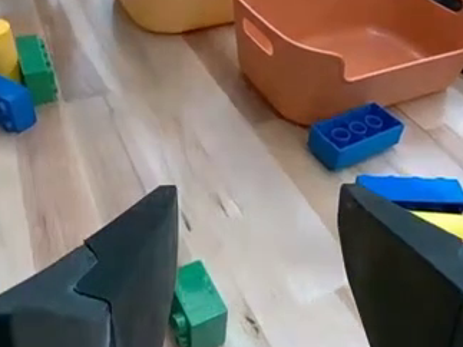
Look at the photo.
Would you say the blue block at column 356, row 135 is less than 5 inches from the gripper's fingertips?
No.
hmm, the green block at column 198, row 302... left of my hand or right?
That's left.
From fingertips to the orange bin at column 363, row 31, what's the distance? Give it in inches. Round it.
17 inches away.
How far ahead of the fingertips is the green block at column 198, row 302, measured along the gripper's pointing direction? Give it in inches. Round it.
Still 3 inches.
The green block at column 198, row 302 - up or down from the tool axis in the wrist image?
Down, in its own frame.
